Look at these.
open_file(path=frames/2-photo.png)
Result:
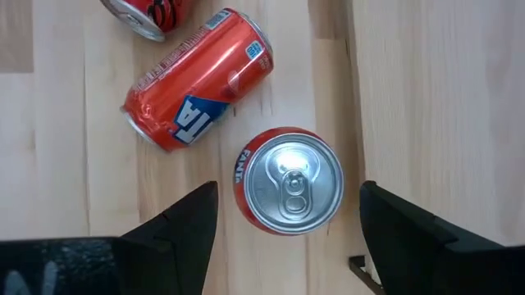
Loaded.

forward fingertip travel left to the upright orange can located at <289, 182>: 27 millimeters
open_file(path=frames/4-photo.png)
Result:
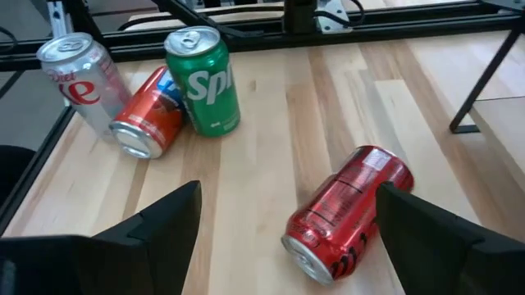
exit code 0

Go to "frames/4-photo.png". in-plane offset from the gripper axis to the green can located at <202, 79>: left: 75 millimeters, up: 27 millimeters
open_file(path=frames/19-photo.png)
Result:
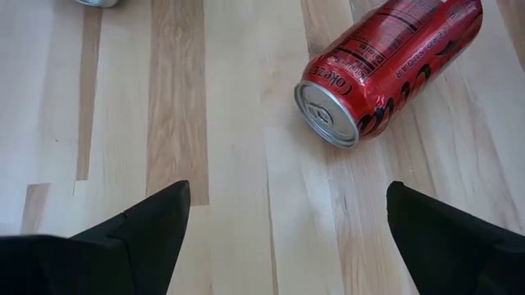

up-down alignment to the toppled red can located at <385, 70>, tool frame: up: 45 millimeters
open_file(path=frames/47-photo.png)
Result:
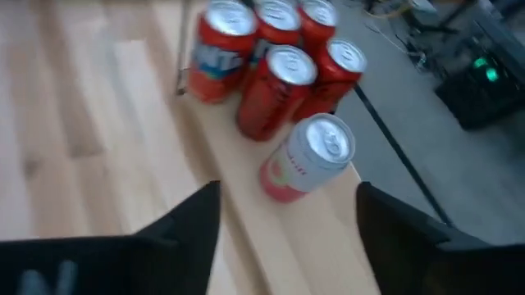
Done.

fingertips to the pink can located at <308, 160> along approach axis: 137 millimeters
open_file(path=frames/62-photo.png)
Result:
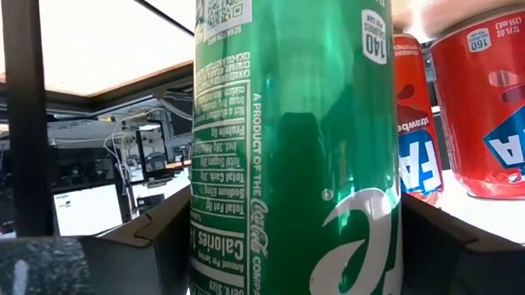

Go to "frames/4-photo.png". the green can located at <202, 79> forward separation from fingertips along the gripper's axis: 179 millimeters
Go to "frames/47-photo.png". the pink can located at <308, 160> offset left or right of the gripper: right: 30 millimeters
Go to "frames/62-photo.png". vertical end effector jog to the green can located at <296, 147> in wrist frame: up: 33 millimeters
